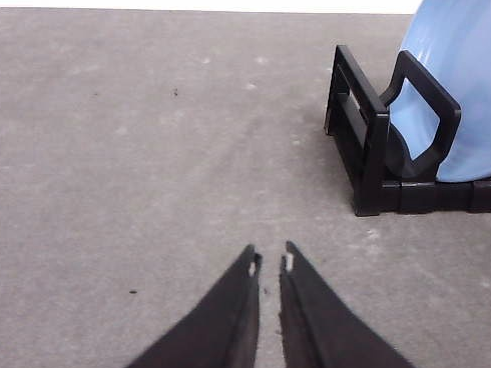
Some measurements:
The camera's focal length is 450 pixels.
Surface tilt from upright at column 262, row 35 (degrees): 90°
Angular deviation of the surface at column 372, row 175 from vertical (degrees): 2°
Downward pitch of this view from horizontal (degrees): 37°
